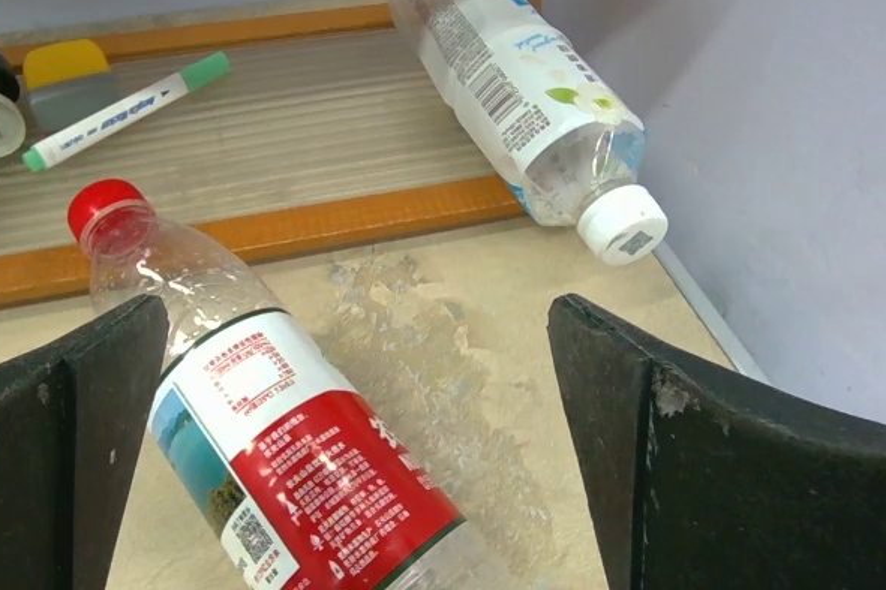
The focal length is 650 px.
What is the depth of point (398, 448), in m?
0.20
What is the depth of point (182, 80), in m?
0.36
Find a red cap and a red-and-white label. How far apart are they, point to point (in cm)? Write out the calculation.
Red cap: pixel (105, 192), depth ≈ 26.1 cm
Red-and-white label: pixel (321, 503), depth ≈ 17.6 cm
Gap in the image plane ≈ 13.0 cm
Depth gap = 26.1 - 17.6 = 8.5 cm
Distance = sqrt(gap in the image plane^2 + depth gap^2) = sqrt(13.0^2 + 8.5^2) = 15.5 cm
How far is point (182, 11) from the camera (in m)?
0.46
